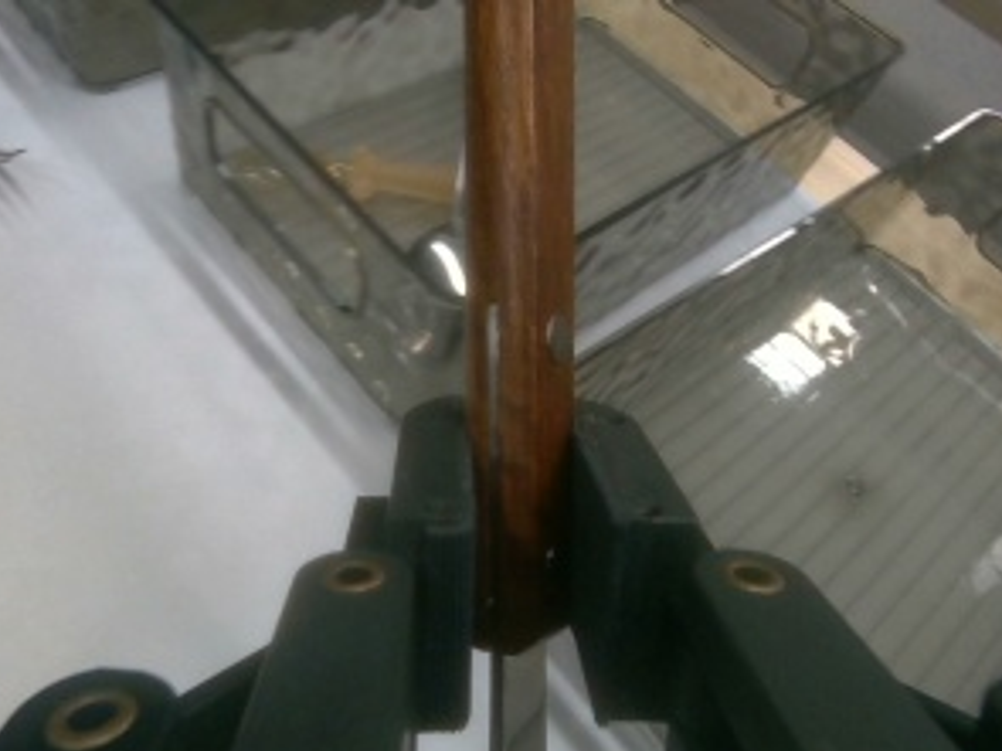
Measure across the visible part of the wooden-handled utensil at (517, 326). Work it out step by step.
Physical size ≈ 1.2 cm
Edge pixels: (470, 326), (572, 326)
Apparent size = 572 - 470 = 102 px
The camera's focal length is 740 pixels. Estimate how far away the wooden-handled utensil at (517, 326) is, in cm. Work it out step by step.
Distance = focal length · physical size / apparent size = 740 · 1.2 / 102 = 8.7 cm
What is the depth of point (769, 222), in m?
0.351
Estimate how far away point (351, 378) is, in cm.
26.1
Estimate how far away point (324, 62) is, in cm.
30.2
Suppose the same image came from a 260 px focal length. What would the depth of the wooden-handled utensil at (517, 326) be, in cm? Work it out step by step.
Distance = focal length · physical size / apparent size = 260 · 1.2 / 102 = 3.1 cm
